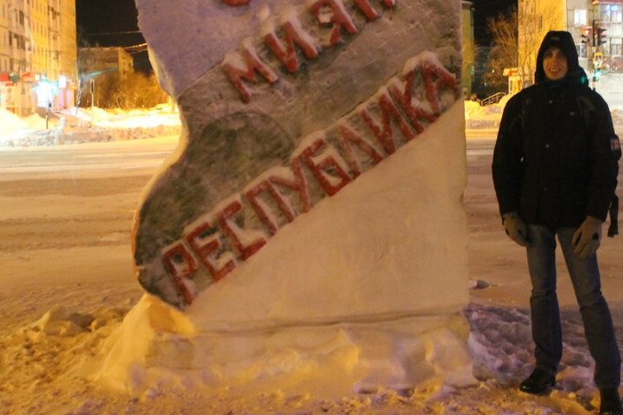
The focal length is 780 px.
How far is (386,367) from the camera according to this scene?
4073 millimetres

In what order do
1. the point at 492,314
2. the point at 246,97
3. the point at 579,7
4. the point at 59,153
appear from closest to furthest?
1. the point at 246,97
2. the point at 492,314
3. the point at 59,153
4. the point at 579,7

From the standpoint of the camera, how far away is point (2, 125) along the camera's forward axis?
40196 mm

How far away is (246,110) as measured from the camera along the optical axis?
4.12 m

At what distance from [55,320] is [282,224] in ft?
6.61

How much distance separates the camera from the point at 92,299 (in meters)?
6.39

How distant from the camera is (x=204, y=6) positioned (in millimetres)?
3988

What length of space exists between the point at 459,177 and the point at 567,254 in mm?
748

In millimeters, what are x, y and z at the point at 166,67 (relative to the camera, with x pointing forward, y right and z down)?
(4011, -751, -728)

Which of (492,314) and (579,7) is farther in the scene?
(579,7)

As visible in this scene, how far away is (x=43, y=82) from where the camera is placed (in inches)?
1926

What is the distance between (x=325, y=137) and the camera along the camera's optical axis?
4205 millimetres

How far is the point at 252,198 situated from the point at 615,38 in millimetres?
67467

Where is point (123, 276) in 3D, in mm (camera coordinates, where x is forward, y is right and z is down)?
(7277, -1748, 639)

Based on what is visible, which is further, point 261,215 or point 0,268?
point 0,268

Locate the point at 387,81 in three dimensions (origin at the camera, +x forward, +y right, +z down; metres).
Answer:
(4.26, 0.42, -0.69)

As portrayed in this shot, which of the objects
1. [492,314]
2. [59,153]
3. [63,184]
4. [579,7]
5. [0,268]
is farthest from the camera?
[579,7]

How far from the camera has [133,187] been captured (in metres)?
14.9

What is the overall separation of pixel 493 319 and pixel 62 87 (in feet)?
218

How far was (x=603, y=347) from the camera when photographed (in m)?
3.85

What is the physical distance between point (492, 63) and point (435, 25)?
71.5 m

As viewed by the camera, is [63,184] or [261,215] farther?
[63,184]

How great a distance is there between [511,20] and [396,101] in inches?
2794
